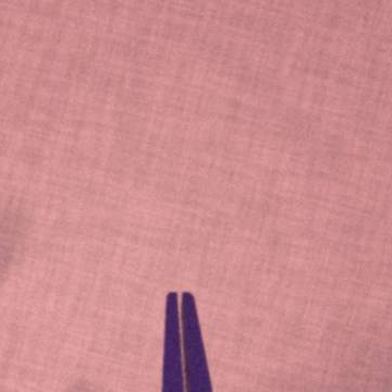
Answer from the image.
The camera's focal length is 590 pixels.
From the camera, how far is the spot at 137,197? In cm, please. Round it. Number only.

30

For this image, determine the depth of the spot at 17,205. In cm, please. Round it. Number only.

30

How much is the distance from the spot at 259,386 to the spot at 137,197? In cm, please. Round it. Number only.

12

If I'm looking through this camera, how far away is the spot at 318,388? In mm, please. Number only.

310

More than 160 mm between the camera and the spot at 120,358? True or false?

True

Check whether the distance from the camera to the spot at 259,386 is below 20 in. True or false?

True

